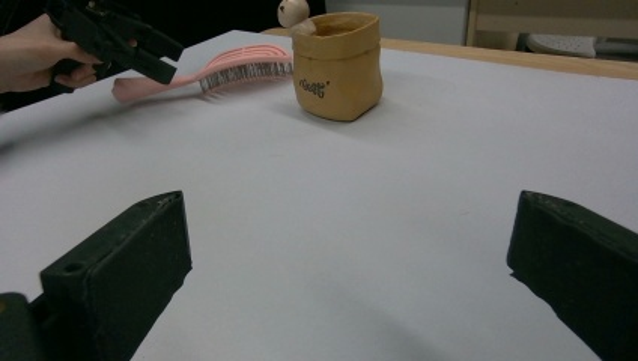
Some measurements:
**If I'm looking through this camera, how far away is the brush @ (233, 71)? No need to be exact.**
Approx. 39cm.

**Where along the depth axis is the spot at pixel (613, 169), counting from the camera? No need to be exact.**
Approx. 20cm.

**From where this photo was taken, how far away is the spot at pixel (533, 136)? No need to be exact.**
Approx. 24cm.

